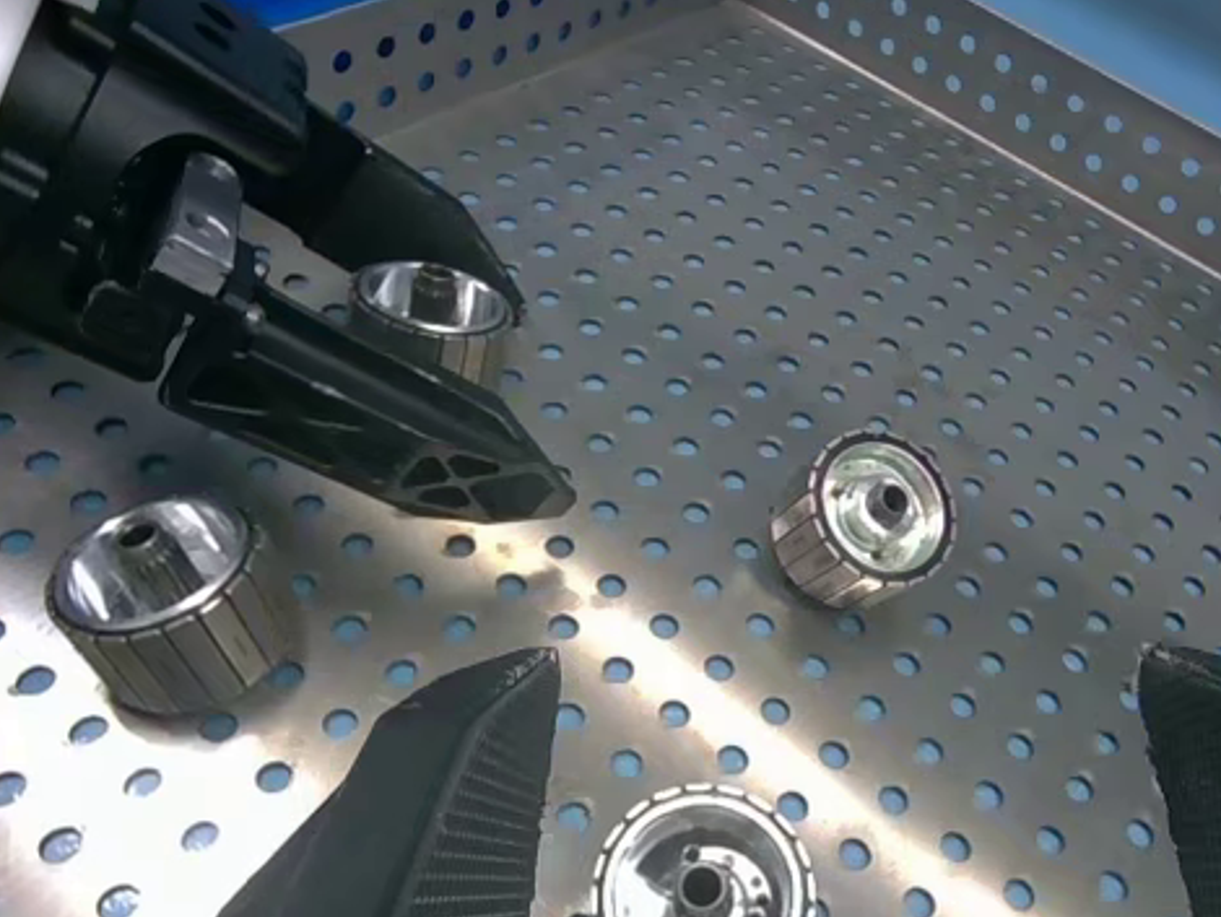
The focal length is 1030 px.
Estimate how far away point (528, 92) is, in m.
0.356
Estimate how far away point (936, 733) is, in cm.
23.8
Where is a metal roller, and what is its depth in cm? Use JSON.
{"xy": [164, 590], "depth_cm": 18.2}
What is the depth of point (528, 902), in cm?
9.1
